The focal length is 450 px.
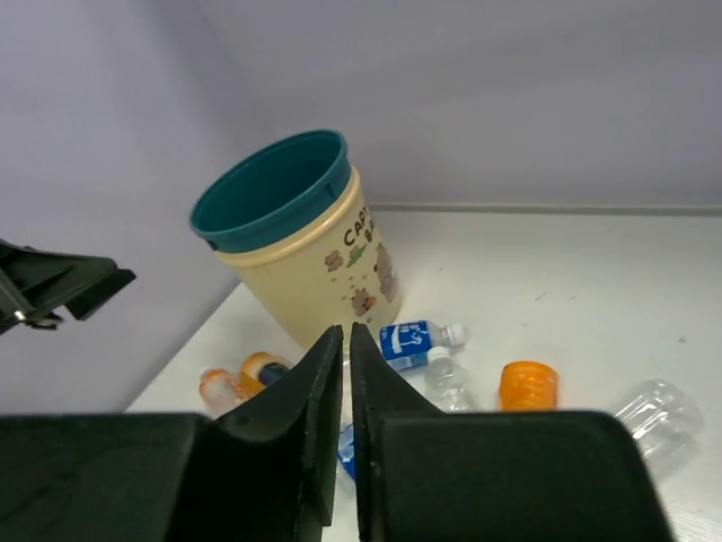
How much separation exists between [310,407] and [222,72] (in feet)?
3.284

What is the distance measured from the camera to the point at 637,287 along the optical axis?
0.587 m

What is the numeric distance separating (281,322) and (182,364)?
0.304 meters

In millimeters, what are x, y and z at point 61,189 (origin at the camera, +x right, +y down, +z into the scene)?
(-504, -142, 737)

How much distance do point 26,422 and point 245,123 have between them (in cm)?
104.0

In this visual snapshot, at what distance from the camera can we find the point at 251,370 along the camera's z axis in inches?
26.76

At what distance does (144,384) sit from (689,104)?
39.97 inches

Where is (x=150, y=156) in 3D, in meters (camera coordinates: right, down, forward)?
(-0.403, -0.224, 0.840)

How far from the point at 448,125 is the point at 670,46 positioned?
33.0cm

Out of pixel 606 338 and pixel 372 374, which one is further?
pixel 606 338

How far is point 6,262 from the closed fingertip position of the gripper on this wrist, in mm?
416

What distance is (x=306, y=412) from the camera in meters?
0.077

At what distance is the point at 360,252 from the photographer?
61.8 centimetres

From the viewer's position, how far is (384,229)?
923 millimetres

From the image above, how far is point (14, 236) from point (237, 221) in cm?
35.5

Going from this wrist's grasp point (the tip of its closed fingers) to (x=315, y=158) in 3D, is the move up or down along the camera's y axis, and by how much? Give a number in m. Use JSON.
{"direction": "up", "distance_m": 0.200}

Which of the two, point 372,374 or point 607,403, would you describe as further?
point 607,403

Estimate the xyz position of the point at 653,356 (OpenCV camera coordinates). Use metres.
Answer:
(0.338, 0.095, 0.513)

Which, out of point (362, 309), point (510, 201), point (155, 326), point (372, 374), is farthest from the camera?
point (155, 326)

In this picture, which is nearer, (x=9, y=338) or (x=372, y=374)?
(x=372, y=374)

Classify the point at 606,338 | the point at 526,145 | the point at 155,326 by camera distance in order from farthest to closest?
the point at 155,326 > the point at 526,145 > the point at 606,338

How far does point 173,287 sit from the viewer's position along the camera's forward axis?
91.0 cm

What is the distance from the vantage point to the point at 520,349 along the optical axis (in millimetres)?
591

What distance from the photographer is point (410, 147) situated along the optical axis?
857mm

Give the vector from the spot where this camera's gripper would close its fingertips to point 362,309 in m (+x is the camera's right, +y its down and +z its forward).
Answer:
(0.004, 0.033, 0.510)

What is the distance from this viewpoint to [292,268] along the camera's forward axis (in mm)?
575

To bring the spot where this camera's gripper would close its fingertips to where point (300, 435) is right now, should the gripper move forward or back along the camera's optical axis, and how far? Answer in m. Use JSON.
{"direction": "back", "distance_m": 0.087}
